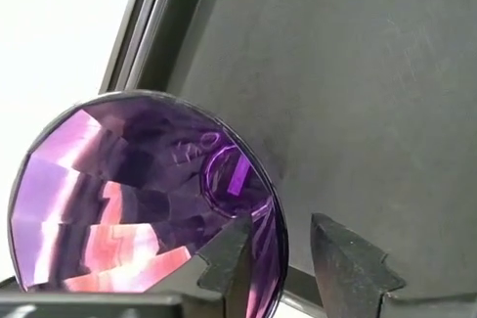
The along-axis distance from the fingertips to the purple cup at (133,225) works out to 0.019 m.
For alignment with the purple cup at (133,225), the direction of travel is left.
